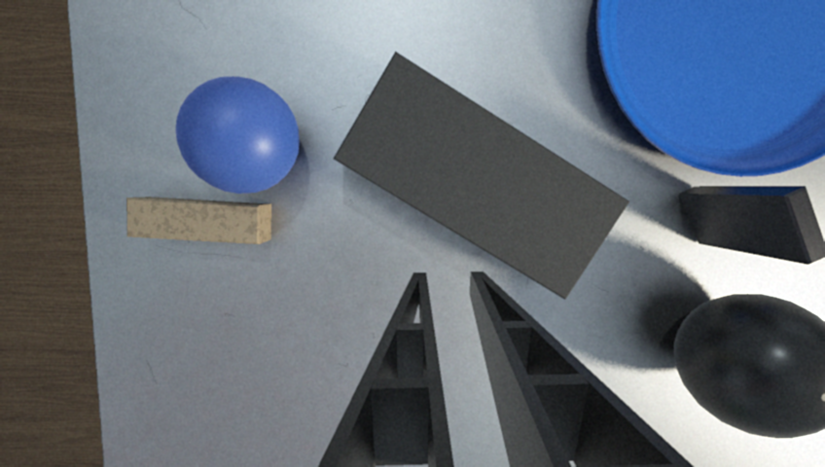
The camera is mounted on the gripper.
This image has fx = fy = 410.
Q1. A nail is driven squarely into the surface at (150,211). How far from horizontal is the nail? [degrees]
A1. 90

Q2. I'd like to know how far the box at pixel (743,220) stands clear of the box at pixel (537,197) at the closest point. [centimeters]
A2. 4

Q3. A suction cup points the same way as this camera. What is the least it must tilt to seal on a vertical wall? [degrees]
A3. 83

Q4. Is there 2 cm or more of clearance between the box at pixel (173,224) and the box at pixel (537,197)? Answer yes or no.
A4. yes

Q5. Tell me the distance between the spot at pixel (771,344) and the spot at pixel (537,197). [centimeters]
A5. 10

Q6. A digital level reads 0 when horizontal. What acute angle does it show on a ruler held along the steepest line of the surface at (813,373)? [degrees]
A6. 21

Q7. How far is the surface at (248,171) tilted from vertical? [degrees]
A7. 42

